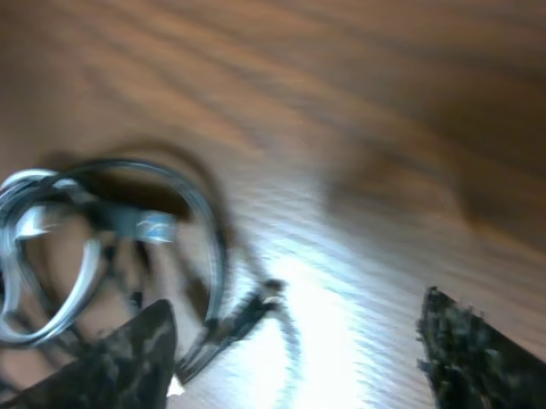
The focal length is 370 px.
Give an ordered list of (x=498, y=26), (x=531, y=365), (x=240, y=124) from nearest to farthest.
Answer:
(x=531, y=365) → (x=498, y=26) → (x=240, y=124)

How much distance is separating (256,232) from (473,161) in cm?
8.3

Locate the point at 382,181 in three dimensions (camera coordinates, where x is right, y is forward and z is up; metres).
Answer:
(0.039, 0.129, 0.008)

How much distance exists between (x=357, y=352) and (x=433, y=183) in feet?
0.231

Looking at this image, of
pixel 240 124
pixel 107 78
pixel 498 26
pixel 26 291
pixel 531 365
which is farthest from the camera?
pixel 26 291

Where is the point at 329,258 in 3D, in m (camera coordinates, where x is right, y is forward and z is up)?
(0.022, 0.140, -0.021)

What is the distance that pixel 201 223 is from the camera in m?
0.160

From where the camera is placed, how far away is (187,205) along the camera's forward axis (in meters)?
0.162

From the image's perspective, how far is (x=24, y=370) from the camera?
22.4cm

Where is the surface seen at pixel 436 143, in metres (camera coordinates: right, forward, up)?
(0.054, 0.120, 0.020)

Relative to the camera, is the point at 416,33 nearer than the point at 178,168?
Yes

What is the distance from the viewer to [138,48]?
0.161 m

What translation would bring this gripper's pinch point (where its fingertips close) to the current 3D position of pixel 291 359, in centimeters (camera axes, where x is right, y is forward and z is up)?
(0.4, 5.7, -3.0)

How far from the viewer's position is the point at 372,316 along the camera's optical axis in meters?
0.136

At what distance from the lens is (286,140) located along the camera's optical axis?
0.461 feet

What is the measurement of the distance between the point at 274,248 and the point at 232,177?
0.033m

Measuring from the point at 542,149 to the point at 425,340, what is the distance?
0.069 metres

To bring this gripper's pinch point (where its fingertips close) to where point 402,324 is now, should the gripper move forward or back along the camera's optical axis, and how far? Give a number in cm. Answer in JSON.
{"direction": "forward", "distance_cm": 3.8}

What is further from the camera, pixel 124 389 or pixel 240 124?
pixel 240 124

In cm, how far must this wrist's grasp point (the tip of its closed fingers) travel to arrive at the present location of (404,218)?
6.1

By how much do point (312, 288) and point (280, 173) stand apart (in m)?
0.047

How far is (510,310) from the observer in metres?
0.118

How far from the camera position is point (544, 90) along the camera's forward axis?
10.6 centimetres

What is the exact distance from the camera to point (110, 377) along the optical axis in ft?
0.225

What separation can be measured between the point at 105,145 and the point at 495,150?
0.531 feet

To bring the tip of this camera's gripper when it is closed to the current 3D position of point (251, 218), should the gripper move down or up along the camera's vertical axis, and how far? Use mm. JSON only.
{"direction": "up", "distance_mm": 29}

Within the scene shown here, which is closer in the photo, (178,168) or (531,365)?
(531,365)
